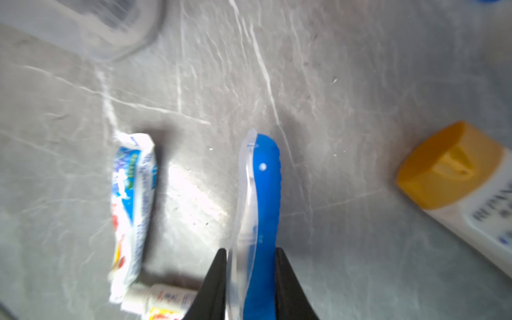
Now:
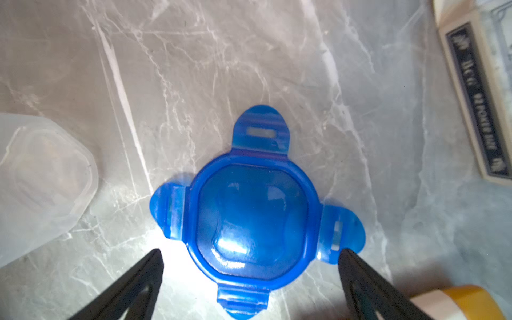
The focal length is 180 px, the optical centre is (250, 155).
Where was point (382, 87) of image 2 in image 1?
out of view
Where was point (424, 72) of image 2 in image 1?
out of view
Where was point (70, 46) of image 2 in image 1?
out of view
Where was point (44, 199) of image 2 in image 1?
out of view
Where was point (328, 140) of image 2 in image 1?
out of view
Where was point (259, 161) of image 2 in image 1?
out of view
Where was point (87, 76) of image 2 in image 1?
out of view
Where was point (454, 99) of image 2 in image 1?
out of view
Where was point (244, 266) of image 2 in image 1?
out of view
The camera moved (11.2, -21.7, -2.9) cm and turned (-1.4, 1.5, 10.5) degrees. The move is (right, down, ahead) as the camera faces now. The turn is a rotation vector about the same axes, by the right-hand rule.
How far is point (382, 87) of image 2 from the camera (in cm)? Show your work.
Same point in image 1: out of view, so can't triangulate
Estimated depth ≈ 10.6 cm
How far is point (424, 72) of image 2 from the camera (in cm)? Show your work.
Same point in image 1: out of view, so can't triangulate
Estimated depth ≈ 10.4 cm
